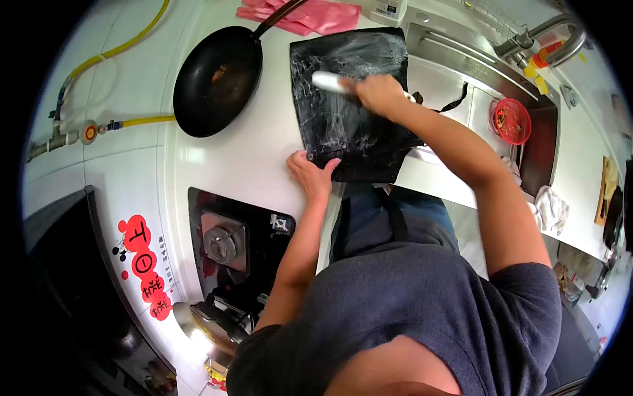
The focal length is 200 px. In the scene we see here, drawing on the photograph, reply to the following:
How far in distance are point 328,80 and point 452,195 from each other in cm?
40.7

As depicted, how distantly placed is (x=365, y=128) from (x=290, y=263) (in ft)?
1.105

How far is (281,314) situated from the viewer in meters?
0.278

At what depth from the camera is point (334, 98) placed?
0.433 m

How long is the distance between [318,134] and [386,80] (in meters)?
0.207

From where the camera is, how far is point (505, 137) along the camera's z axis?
52.7 centimetres

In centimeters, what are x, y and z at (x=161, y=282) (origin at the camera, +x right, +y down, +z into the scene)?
(-70.7, 32.2, 57.2)

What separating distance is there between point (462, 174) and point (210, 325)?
103.8 centimetres

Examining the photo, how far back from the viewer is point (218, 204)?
90.3 centimetres

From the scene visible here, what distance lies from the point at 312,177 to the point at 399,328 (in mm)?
345

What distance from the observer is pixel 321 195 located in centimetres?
43.1

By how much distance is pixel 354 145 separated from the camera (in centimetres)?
44.6

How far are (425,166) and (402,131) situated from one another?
4.19 inches

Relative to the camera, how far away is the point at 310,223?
42.1cm

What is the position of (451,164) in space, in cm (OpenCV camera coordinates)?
(19.5, -6.6, 28.0)

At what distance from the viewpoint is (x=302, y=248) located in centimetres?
40.7

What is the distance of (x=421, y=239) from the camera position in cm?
35.0

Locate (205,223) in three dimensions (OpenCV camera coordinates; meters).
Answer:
(-0.421, 0.060, 0.586)
